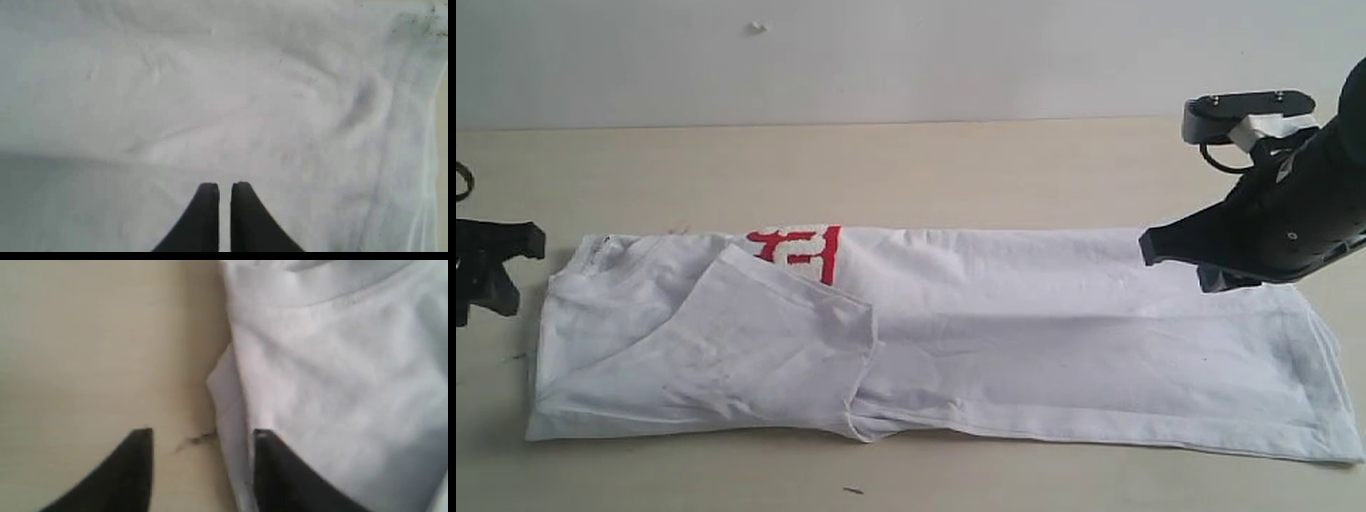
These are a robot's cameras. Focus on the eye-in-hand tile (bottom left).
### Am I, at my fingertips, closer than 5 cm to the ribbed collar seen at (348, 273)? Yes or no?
No

